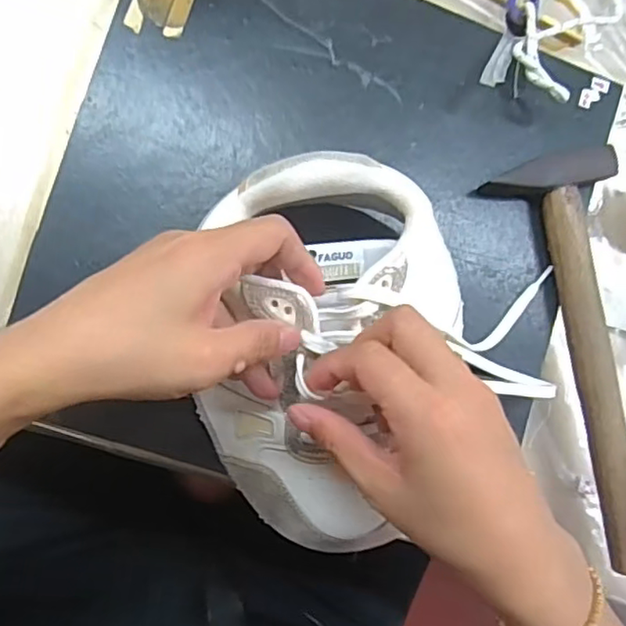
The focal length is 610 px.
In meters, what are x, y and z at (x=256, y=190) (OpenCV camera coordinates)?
(-0.027, -0.057, 0.290)

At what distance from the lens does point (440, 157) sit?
0.38 metres

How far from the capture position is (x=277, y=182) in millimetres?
284

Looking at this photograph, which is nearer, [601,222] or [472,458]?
[472,458]

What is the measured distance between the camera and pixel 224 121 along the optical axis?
357mm

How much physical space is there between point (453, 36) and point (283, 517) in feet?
1.00

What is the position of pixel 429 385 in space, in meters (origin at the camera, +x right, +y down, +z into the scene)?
(0.047, 0.030, 0.251)

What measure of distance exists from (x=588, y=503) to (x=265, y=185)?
0.29 m

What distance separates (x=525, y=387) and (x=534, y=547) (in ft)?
0.42

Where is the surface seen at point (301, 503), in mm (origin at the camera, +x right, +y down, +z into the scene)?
(-7, 105, 328)

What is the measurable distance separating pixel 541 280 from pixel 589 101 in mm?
118

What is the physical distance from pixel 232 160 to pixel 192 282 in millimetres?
137

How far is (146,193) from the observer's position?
342 millimetres

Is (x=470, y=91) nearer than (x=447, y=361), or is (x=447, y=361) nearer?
(x=447, y=361)

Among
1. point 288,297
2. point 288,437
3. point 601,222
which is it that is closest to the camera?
point 288,297

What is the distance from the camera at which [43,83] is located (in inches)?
14.08

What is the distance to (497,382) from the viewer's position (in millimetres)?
362

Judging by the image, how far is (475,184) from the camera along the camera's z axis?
0.38m

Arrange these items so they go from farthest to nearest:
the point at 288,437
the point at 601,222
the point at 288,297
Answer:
the point at 601,222 > the point at 288,437 > the point at 288,297

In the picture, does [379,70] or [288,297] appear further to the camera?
[379,70]

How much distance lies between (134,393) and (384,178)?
158mm

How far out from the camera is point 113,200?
33.8cm

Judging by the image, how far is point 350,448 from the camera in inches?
10.76
